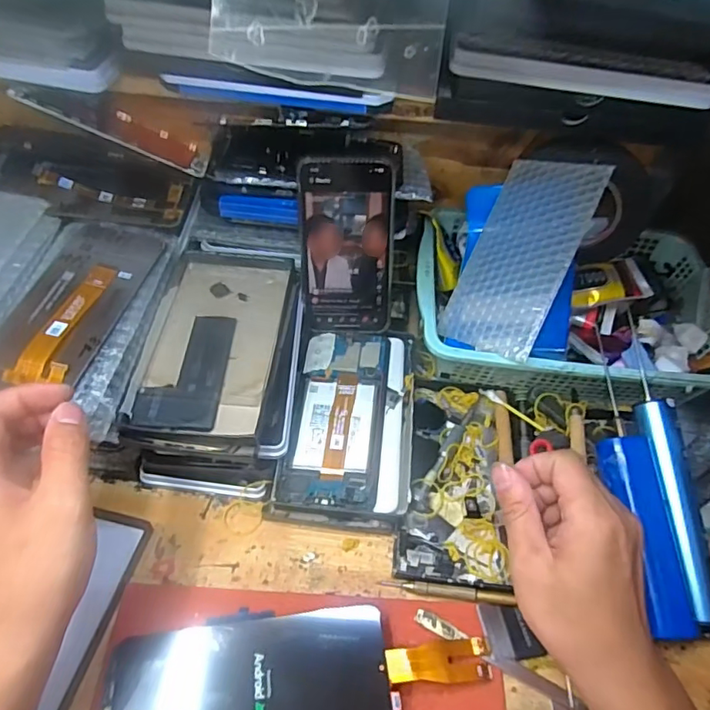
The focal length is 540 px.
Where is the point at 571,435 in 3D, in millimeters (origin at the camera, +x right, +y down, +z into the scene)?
(177, 66, 444)

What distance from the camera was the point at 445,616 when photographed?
1.224ft

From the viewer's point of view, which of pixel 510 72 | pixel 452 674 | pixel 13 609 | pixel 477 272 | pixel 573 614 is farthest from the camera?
pixel 477 272

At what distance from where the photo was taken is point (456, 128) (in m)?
0.48

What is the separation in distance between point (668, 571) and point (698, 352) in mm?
212

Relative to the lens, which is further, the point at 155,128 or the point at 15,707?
the point at 155,128

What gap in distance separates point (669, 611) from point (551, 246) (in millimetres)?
269

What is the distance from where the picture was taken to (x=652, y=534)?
37.3 cm

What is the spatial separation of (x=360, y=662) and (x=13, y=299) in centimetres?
34.1

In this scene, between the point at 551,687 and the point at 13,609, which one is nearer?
the point at 13,609

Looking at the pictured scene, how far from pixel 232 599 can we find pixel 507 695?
0.19m

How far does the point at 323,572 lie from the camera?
15.44 inches

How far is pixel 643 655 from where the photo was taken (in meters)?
0.29

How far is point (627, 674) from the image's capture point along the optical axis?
0.29 m

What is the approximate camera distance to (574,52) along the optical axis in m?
0.35

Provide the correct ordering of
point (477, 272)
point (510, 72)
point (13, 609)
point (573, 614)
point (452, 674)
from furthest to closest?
point (477, 272) > point (510, 72) > point (452, 674) > point (573, 614) > point (13, 609)

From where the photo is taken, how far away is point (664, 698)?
0.28 metres

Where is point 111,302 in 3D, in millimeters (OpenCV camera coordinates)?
(-175, -38, 389)

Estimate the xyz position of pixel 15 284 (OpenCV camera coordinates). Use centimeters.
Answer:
(-24.3, -5.0, 38.8)

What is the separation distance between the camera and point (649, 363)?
1.527ft

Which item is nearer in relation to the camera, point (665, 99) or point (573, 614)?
point (573, 614)

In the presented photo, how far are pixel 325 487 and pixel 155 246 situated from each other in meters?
0.23

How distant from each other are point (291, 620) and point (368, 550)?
0.08m
